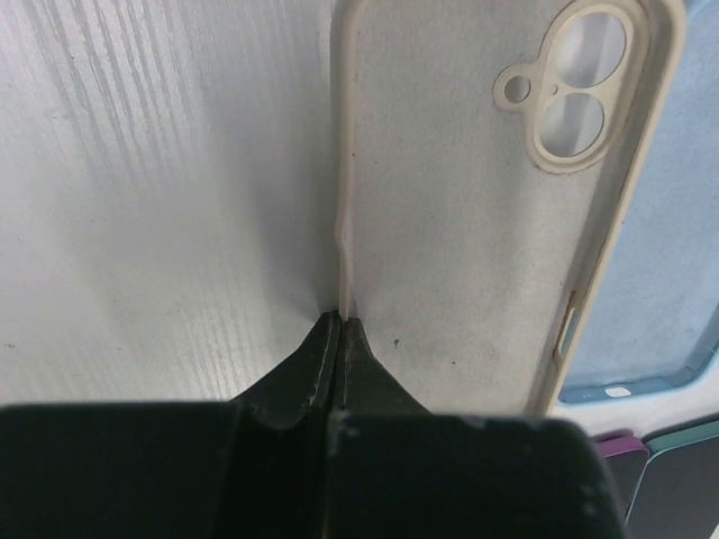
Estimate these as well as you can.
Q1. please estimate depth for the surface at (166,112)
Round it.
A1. Around 11cm

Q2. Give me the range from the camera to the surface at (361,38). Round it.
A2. Around 11cm

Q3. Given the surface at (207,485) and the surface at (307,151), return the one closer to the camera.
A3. The surface at (207,485)

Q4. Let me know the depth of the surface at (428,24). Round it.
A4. Around 11cm

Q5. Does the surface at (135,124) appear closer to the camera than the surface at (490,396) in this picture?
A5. Yes

